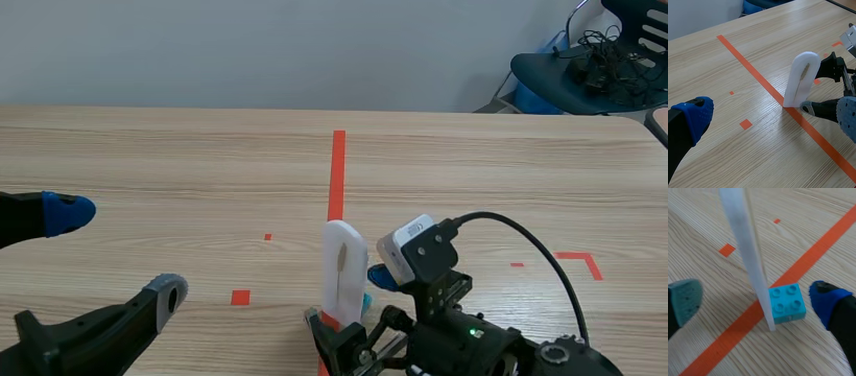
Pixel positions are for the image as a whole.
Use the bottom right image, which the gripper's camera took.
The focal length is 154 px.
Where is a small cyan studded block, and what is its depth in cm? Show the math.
Pixel: (787, 301)
Edge pixels: (783, 285), (790, 320)
Size in the image = √((790 - 783)² + (320 - 285)²) = 36 px
Real size ≈ 3.4 cm
Depth = focal length × real size / size in the image = 154 × 3.4 / 36 = 14.5 cm
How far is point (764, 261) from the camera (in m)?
0.203
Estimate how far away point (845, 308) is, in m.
0.084
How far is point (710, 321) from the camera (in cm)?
17.0
